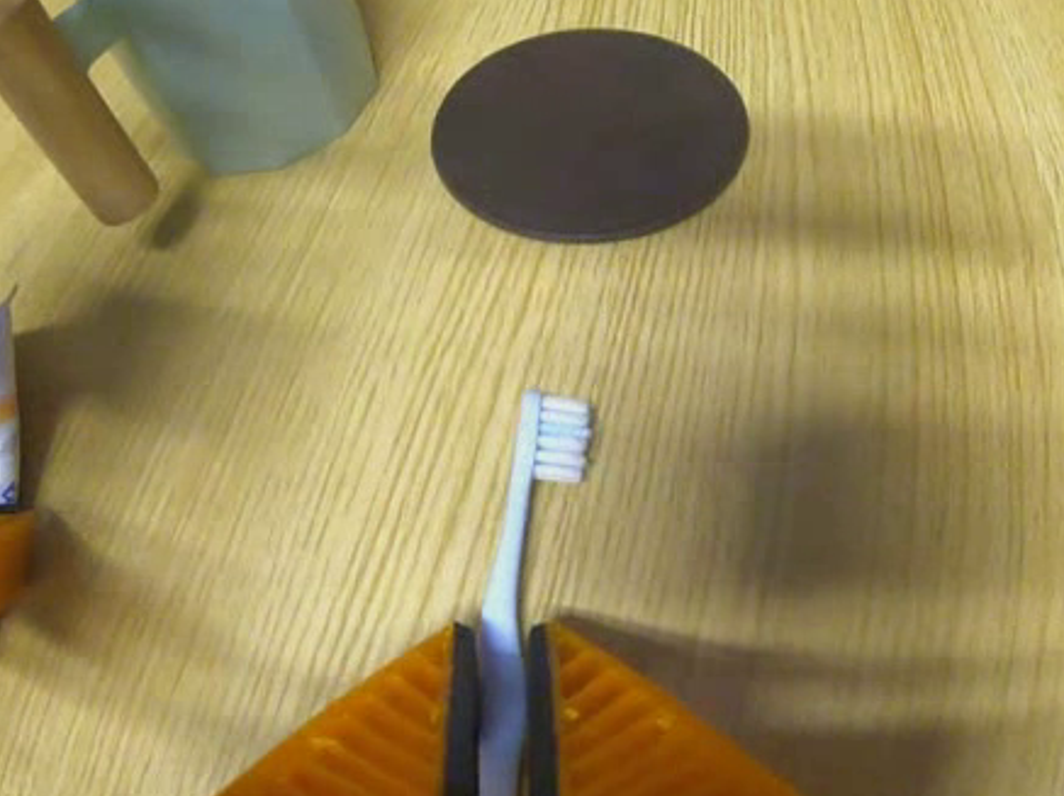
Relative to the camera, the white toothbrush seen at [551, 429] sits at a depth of 17.1 centimeters.
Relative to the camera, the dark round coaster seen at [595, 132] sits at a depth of 22.0 centimeters.
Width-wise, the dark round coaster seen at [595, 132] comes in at 9.3 centimeters.
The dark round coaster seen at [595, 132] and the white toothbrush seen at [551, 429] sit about 10.2 centimeters from each other.
